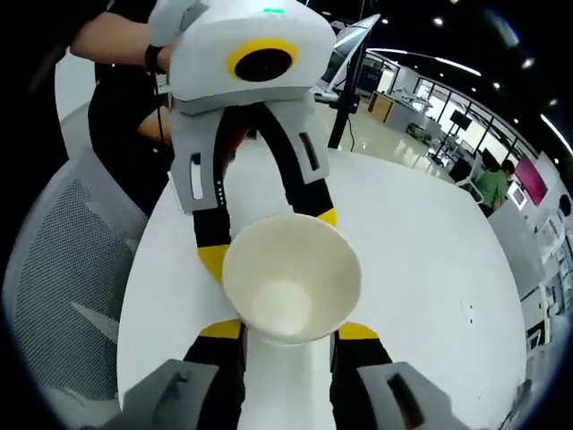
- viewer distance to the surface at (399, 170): 0.499 m
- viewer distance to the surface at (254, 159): 0.390 m
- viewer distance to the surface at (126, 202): 0.234 m
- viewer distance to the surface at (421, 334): 0.202 m
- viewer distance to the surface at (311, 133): 0.114 m
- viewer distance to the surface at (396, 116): 3.146 m
